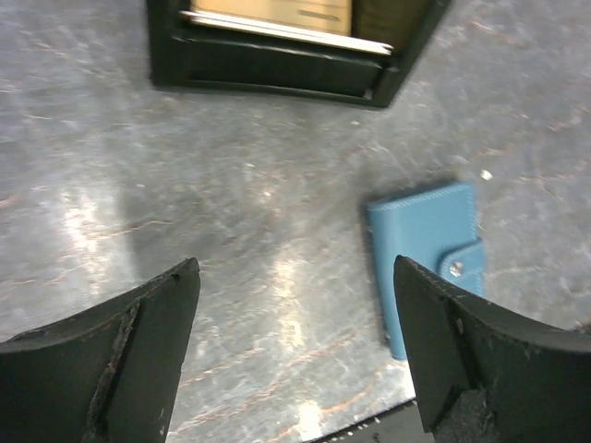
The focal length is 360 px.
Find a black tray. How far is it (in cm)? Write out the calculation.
Position in the image: (268, 79)
Edges: (150, 53), (419, 53)
Span in pixels = 419 - 150 = 269 px
True span ≈ 11.8 cm
Depth = focal length * true span / span in pixels = 360 * 11.8 / 269 = 15.8 cm
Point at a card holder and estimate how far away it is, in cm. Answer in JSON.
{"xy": [419, 226], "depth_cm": 22.2}
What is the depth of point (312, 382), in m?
0.230
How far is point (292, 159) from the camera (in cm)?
21.0
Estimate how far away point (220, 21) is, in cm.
13.7
